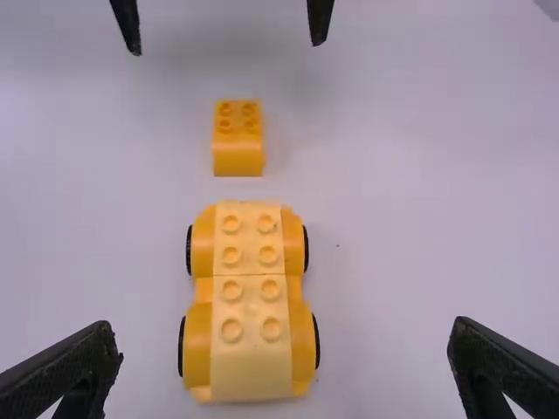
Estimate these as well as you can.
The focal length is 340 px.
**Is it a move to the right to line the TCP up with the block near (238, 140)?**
no

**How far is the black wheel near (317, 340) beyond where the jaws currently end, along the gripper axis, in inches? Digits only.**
1.5

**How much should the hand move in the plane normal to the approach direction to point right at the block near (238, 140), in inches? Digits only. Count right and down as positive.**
-1.1, -0.8

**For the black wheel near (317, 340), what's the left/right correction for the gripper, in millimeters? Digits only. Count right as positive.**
15

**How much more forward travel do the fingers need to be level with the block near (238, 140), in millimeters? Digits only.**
140

